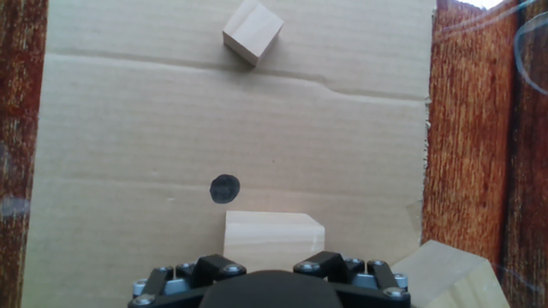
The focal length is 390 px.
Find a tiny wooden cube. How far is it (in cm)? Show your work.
Pixel: (252, 29)
Edge pixels: (232, 16), (271, 45)
Span in the image = sqrt((271 - 232)^2 + (45 - 16)^2) = 49 px
True span ≈ 3.2 cm
Depth = focal length * true span / span in the image = 390 * 3.2 / 49 = 25.5 cm
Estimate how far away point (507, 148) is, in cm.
32.2
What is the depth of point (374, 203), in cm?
30.1
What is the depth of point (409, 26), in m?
0.307
